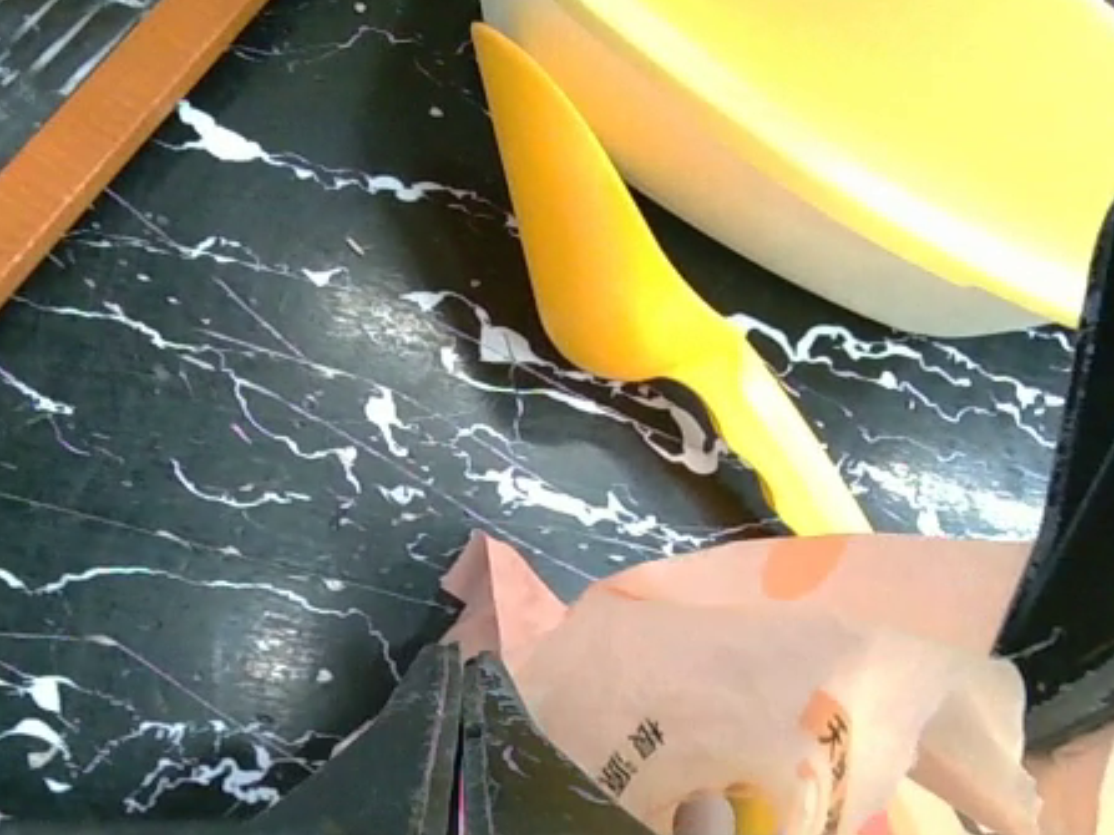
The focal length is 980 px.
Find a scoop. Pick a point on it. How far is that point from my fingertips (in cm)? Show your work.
Where the fingertips would meet: pixel (459, 676), depth ~ 14.9 cm
Scoop: pixel (621, 315), depth ~ 28.2 cm
Ahead = object depth - fingertip depth = 28.2 - 14.9 = 13.3 cm
Right of the fingertips ~ 4.5 cm
Down from the fingertips ~ -8.7 cm
Straight-line distance = sqrt(ahead**2 + right**2 + down**2) = sqrt(13.3**2 + 4.5**2 + (-8.7)**2) = 16.5 cm
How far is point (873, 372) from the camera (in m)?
0.368
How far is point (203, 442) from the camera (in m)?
0.282
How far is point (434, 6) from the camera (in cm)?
33.6
